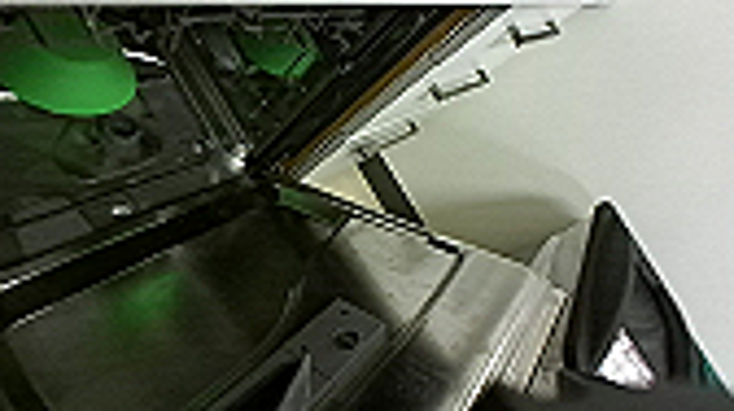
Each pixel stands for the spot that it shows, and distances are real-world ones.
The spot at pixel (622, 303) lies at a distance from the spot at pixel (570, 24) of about 24.7 inches.
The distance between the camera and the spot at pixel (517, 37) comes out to 25.8 inches.
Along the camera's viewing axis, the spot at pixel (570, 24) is 35.3 inches out.
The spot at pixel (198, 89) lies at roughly 34.4 inches from the camera.
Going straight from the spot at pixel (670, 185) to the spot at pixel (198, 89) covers 41.4 inches.
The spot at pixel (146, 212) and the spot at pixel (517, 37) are 28.1 inches apart.
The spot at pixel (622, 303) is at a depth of 25.1 inches.
